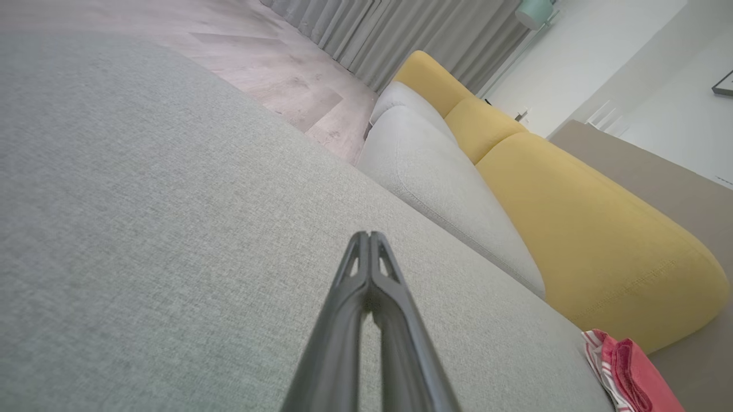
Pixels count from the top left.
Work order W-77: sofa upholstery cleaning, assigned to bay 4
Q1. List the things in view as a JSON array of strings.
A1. ["gripper", "grey sofa seat", "yellow back cushions", "red and white folded cloth", "grey curtain", "wood-look floor", "white wall"]

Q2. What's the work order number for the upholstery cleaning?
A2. It's W-77

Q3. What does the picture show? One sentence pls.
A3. A gripper points out over a grey sofa with yellow back cushions, with a red and white cloth at the lower right and a curtain and pale floor behind.

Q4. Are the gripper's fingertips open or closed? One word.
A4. Closed

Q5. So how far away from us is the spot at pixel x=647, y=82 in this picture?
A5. ~1.49 m

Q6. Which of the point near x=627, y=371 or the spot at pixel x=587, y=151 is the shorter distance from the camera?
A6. the point near x=627, y=371

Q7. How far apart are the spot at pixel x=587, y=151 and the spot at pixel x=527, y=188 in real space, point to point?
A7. ~0.57 m

